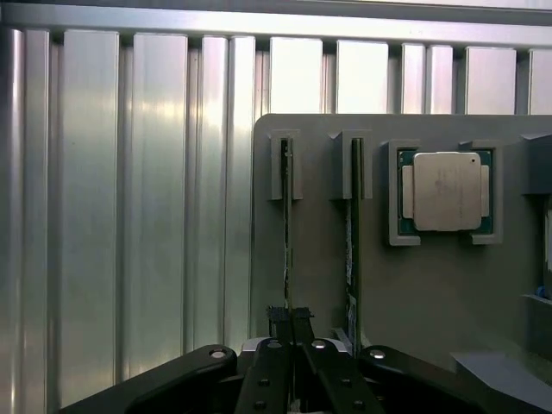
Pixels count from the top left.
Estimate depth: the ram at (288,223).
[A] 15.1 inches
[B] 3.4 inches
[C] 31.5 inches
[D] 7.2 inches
D
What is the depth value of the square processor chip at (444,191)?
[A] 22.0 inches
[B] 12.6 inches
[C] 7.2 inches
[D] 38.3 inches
C
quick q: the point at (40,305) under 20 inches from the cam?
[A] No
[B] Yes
B
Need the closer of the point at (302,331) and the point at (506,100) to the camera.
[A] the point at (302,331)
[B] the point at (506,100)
A
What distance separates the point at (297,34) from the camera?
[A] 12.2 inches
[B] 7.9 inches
B
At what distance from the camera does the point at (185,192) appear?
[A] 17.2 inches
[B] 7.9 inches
B
